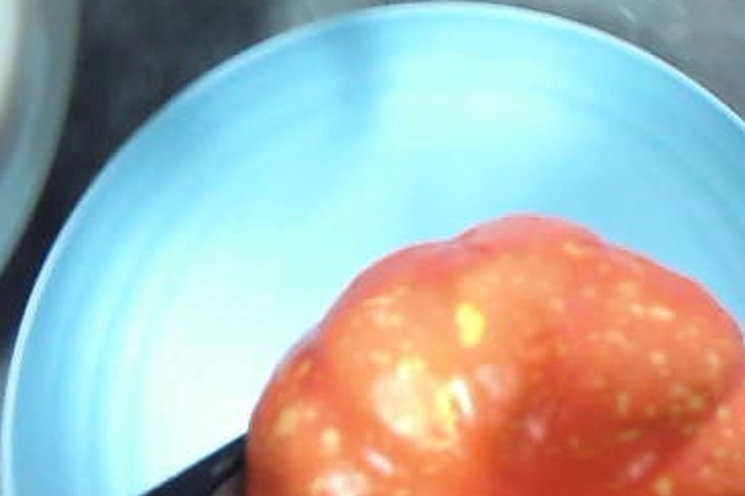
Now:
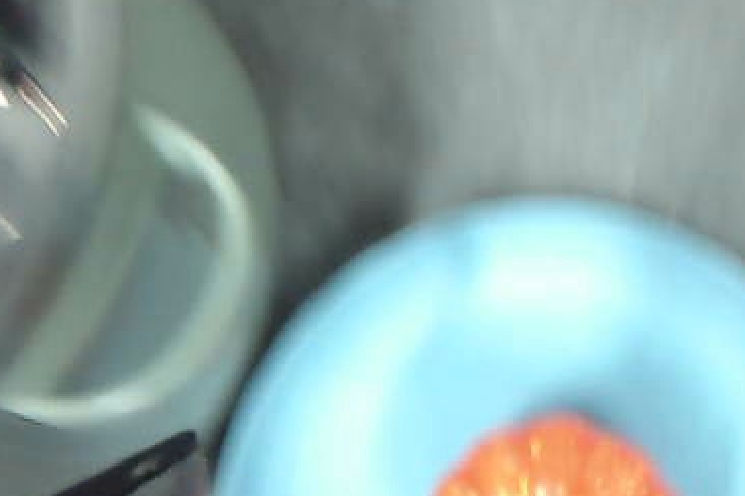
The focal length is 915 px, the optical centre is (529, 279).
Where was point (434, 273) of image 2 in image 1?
[312, 88]
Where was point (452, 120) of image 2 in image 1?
out of view
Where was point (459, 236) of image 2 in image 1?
[350, 39]
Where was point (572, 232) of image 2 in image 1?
[506, 47]
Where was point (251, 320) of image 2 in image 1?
[38, 135]
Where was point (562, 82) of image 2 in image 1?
out of view
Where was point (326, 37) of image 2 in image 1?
out of view
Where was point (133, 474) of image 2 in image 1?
on the gripper
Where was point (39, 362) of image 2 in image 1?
out of view
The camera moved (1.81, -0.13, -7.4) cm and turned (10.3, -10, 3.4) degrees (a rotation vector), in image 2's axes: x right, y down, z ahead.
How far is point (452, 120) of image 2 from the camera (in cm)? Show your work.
In image 1: out of view, so can't triangulate
Depth ≈ 34.3 cm
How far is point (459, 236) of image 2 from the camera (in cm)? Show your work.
In image 1: (350, 39)
Lens distortion: small
With the camera's turn undone = (350, 39) rotated by (-10.3, 10, -3.4) degrees = (507, 218)
Parallax in x = 507 - 459 = 48 px
Pixels from centre = 507 - 529 = -22 px
Depth = (focal length · move right - pixels from centre · move ahead) / parallax = (915 · 1.81 - (-22) · (-7.4)) / 48 = (1656.15 - 162.8) / 48 = 1493.35 / 48 = 31.1 cm
